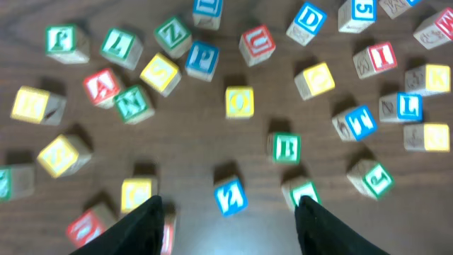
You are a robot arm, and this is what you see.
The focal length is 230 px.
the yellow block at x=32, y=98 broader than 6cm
no
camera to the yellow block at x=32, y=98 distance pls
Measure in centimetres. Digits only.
23.3
